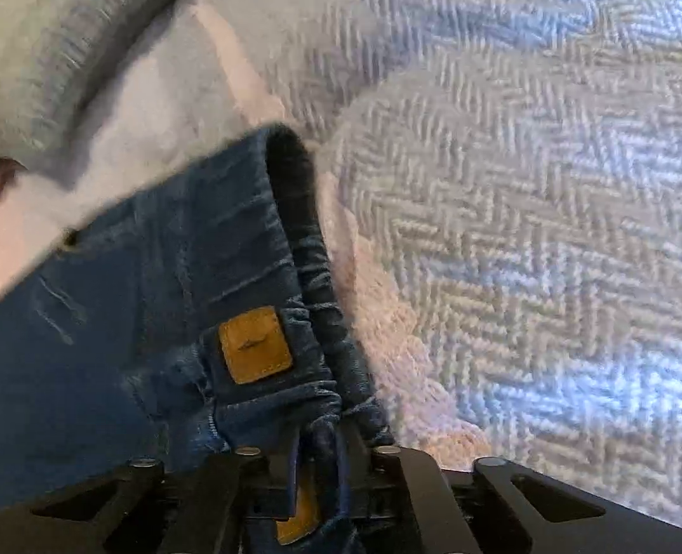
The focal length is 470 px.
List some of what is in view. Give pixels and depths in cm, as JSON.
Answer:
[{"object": "grey herringbone blanket", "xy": [542, 162], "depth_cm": 15.7}]

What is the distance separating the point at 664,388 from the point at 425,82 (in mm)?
167

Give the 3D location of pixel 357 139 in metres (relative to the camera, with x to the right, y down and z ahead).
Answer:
(0.008, -0.063, 0.208)

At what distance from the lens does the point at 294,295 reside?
170 mm

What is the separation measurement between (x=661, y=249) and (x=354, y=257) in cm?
10.9

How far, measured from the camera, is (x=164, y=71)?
1.087ft

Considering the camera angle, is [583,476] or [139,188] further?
[139,188]

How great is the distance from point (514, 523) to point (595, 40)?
207 millimetres

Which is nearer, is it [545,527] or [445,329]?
[545,527]

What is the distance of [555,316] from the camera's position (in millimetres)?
125

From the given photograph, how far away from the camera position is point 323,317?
166mm

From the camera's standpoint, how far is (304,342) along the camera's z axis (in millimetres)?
157

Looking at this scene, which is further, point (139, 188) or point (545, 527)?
point (139, 188)

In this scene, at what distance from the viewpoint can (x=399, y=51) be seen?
0.732ft

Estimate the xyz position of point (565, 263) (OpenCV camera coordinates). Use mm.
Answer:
(69, -5, 133)

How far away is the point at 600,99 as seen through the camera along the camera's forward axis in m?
0.15

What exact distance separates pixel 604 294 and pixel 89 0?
0.45m

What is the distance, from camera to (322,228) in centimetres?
19.4
